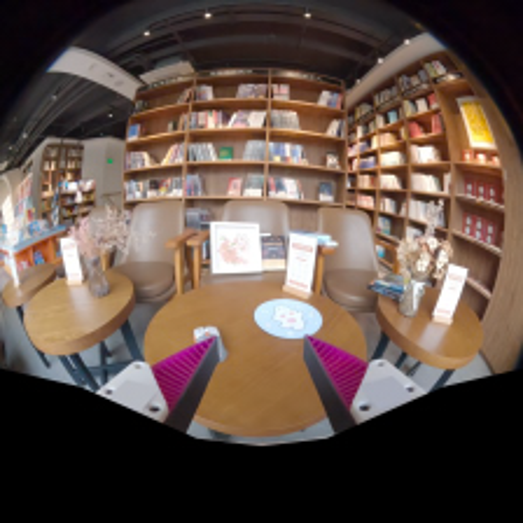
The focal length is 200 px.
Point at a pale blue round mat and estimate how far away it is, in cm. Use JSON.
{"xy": [288, 318], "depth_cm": 57.1}
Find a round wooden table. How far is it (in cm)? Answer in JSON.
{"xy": [246, 351], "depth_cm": 43.9}
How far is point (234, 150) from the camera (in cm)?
212.5
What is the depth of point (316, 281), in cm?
109.0
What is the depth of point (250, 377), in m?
0.364
